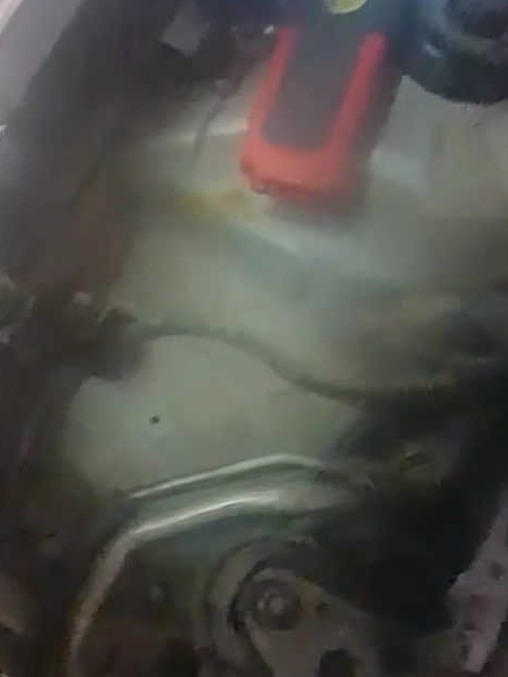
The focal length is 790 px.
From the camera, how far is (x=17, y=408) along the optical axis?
441mm

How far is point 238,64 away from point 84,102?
8.5 centimetres

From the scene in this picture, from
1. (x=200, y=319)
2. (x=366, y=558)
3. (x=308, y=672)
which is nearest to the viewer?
(x=308, y=672)

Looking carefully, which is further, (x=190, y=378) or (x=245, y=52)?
(x=190, y=378)

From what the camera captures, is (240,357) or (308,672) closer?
(308,672)

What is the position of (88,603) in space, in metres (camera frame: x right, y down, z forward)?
(-0.109, 0.174, 0.502)

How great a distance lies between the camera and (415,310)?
45.1 cm

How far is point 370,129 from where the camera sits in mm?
401

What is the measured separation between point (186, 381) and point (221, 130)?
0.167m

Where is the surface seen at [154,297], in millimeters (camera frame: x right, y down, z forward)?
(-63, -25, 487)

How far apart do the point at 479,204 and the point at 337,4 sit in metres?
0.121

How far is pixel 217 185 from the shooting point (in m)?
0.441

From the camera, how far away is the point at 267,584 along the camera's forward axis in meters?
0.454

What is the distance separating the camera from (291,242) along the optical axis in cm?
45.0

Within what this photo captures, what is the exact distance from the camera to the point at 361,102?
1.271 feet

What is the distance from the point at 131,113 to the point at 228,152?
0.190 ft

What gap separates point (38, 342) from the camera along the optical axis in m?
0.435

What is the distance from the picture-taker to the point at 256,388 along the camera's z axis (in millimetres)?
526

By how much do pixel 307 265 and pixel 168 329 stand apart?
0.330 ft

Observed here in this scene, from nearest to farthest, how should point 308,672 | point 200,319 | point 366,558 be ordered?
point 308,672 < point 200,319 < point 366,558

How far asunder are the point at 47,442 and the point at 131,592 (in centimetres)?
12.8

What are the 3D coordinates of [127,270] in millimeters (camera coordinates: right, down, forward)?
(-78, -41, 475)
